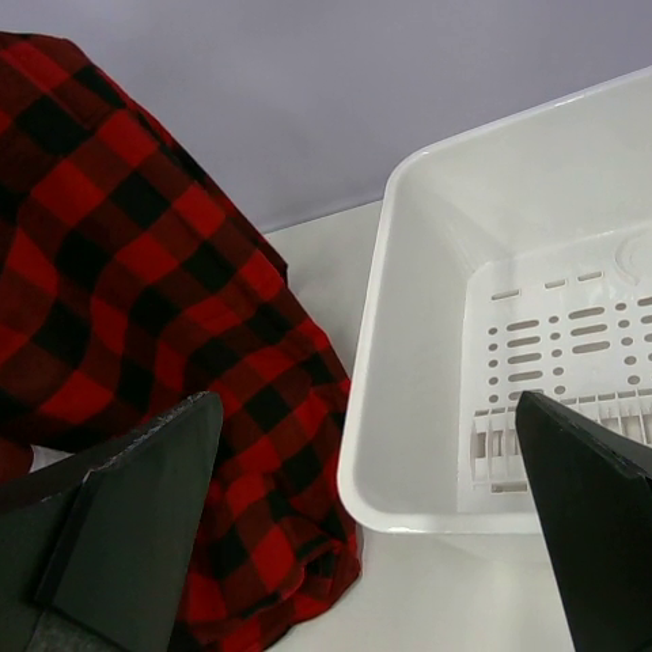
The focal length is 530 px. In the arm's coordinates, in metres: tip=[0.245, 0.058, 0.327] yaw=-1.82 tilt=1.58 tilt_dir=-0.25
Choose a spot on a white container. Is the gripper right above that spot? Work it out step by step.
White container: pixel (591, 250)
Spot straight below the gripper: (579, 617)
Error right in the image ~ 0.092 m
Error up in the image ~ 0.309 m
Image right, in the arm's axes = (cos(yaw), sin(yaw)) = (cos(-1.82), sin(-1.82)) = (-0.247, -0.969)
Image up, in the arm's axes = (-sin(yaw), cos(yaw)) = (0.969, -0.247)
Move = error right * image right + error up * image up = 0.092 * (-0.247, -0.969) + 0.309 * (0.969, -0.247) = (0.277, -0.165) m
Goal = tip + move = (0.245, 0.058) + (0.277, -0.165) = (0.522, -0.107) m
Distance to move = sqrt(0.277**2 + (-0.165)**2) = 0.322 m
Lined up (within 0.02 m)? 0.322 >= 0.02, so no
